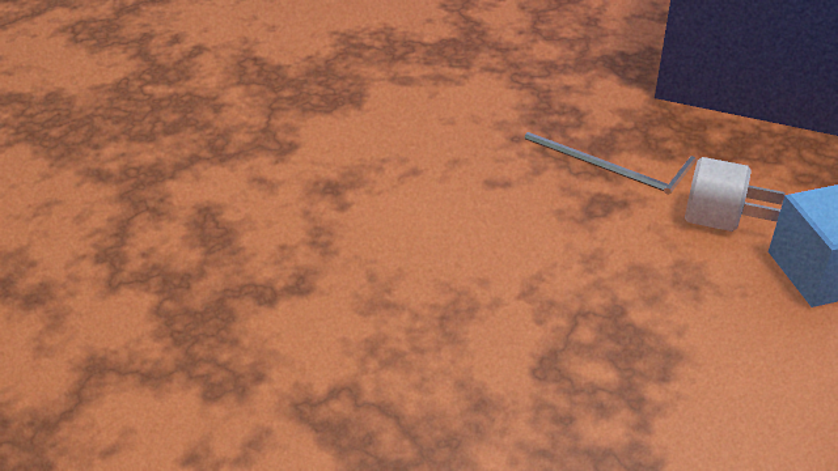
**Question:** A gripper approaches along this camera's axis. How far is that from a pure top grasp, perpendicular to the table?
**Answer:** Roughly 48°

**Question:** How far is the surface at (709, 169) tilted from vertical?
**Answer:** Roughly 89°

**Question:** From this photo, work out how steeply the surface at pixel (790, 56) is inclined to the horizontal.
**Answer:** Roughly 90°

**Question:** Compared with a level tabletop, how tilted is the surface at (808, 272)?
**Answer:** Roughly 90°

